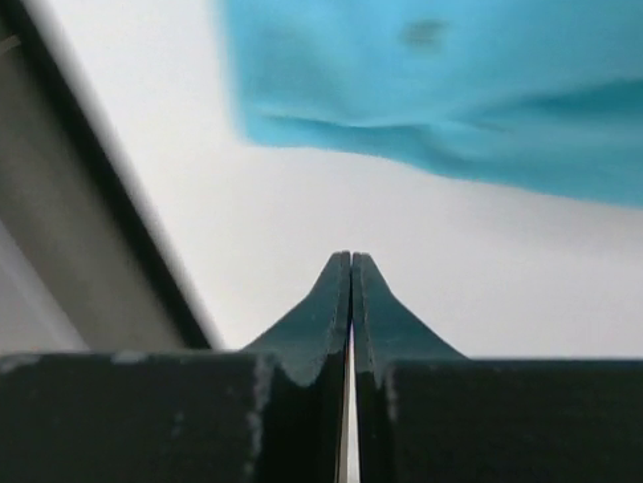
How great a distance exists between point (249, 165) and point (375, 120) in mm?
72

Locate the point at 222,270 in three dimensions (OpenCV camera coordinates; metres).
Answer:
(-0.056, 0.016, 0.299)

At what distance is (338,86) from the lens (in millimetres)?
197

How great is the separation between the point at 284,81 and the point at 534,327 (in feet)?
0.495

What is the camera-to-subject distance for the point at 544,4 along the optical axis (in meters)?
0.152

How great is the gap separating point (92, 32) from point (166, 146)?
6.0 centimetres

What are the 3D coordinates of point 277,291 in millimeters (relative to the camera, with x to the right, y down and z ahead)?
(-24, 27, 288)

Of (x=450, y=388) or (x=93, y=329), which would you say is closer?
(x=450, y=388)

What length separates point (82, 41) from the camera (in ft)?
0.806

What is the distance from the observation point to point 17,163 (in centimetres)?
32.0

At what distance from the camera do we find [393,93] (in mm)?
190

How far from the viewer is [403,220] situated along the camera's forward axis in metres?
0.225

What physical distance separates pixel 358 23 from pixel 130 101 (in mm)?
130

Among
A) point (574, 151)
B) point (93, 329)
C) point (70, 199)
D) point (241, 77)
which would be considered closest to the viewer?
point (574, 151)

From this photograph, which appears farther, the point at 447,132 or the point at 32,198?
the point at 32,198

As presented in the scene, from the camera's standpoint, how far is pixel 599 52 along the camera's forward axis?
0.502 feet

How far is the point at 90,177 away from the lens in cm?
30.4

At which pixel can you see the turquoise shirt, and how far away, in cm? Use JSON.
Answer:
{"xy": [523, 57], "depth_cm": 16.4}
